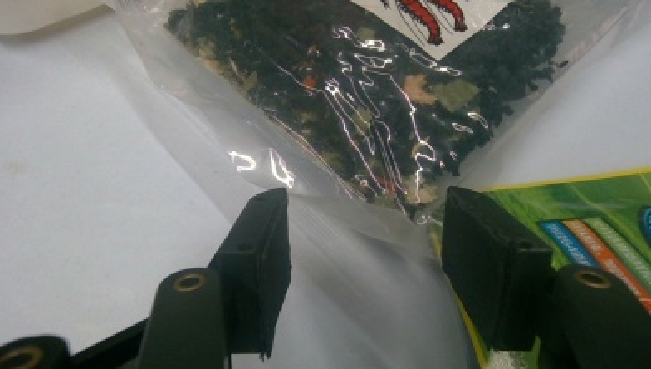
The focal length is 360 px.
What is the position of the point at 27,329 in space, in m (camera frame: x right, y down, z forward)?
(-0.091, 0.045, 0.111)

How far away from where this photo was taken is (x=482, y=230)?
0.245 feet

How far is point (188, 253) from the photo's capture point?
0.12 metres

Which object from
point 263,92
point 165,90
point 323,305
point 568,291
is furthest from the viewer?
point 165,90

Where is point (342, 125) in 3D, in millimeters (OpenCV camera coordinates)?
(6, -20, 125)

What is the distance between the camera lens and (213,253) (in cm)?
12.3

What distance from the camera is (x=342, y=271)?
119 millimetres

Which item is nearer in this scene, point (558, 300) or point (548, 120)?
point (558, 300)

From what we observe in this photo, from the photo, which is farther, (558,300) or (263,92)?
(263,92)

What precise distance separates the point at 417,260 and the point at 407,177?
29mm

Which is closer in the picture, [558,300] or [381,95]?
[558,300]

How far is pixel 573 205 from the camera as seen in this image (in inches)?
4.50

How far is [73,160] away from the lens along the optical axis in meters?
0.15

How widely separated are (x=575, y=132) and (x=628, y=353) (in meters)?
0.13

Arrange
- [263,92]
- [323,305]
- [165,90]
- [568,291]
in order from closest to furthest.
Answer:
[568,291]
[323,305]
[263,92]
[165,90]

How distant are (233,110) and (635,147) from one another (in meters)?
0.17

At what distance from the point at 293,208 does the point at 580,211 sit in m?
0.10

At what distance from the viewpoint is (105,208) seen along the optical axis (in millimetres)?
134

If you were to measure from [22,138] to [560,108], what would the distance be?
0.23 metres

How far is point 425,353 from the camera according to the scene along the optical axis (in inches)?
4.14

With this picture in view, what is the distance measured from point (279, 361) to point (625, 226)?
4.35 inches

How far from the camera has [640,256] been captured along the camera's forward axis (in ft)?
0.32

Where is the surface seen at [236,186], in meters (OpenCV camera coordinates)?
(-0.034, 0.001, 0.138)
